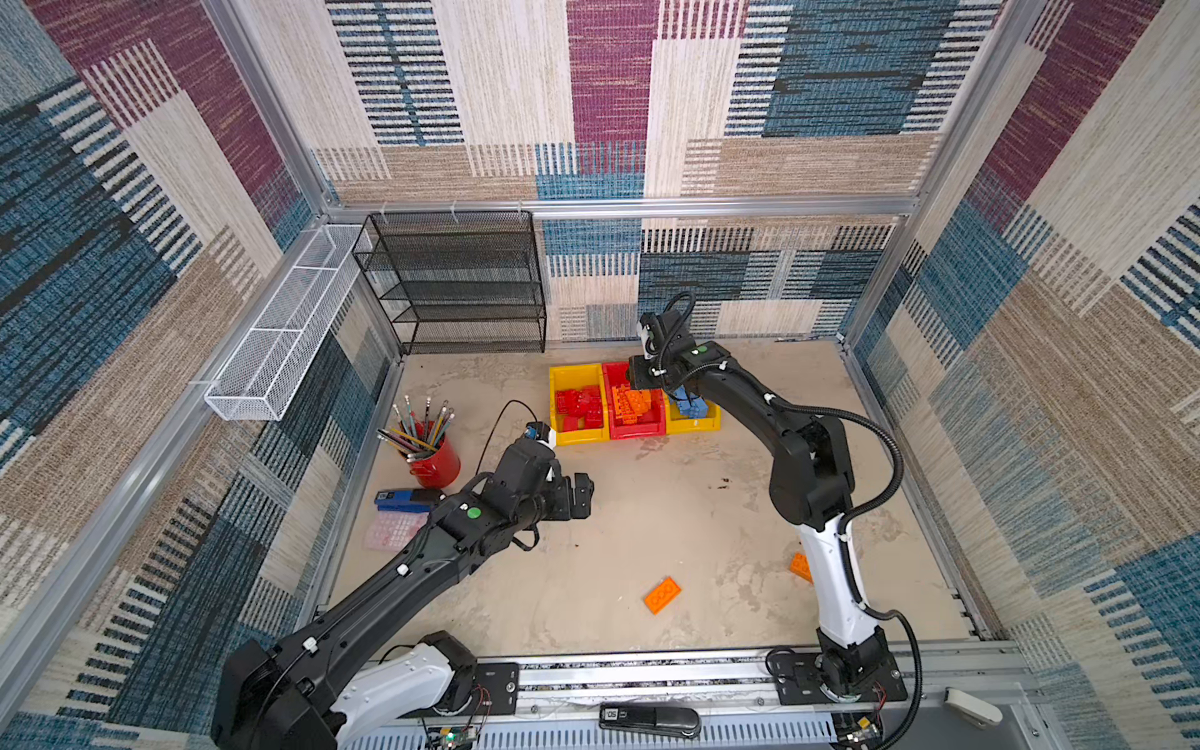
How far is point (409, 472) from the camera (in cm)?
92.0
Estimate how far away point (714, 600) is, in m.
0.838
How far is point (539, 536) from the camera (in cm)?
69.7
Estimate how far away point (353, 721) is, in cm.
47.1
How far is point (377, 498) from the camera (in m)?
0.929
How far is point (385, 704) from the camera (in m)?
0.528
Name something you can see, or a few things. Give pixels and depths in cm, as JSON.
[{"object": "black remote on rail", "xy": [648, 719], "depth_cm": 67.7}, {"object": "blue stapler", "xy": [395, 500], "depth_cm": 92.4}]
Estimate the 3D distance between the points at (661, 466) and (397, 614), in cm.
64.8
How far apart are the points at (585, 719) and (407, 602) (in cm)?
42.4
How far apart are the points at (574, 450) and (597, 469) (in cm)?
6.9
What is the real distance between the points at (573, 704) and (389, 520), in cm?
47.4
